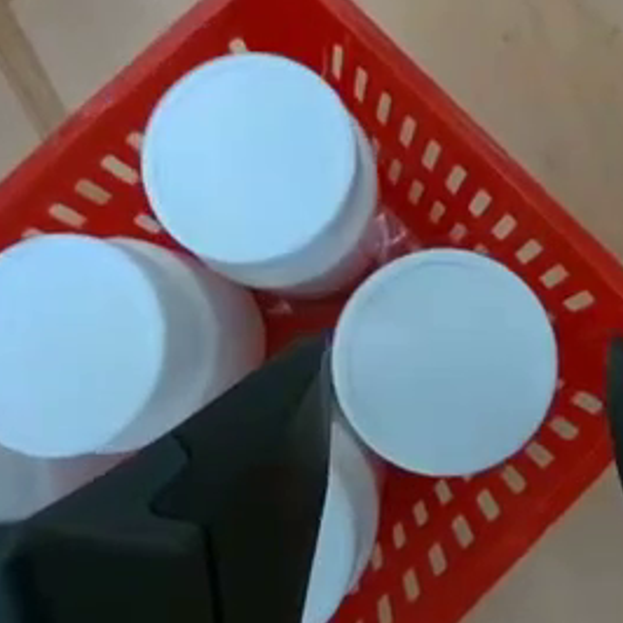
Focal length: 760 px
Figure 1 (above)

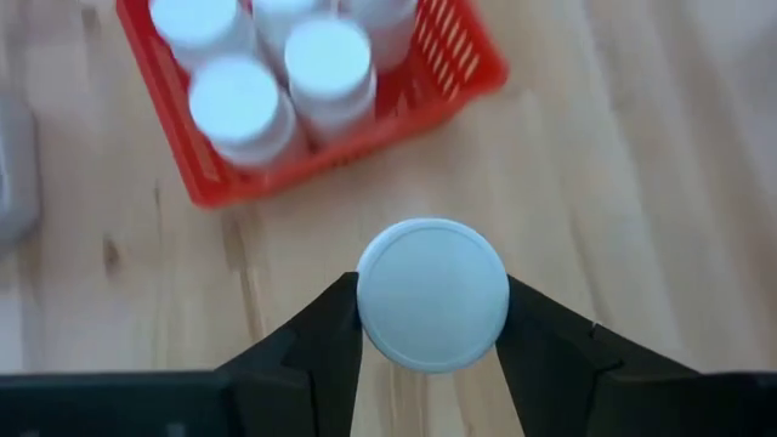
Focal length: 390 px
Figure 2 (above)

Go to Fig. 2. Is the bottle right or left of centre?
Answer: left
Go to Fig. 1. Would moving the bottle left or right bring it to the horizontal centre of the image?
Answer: left
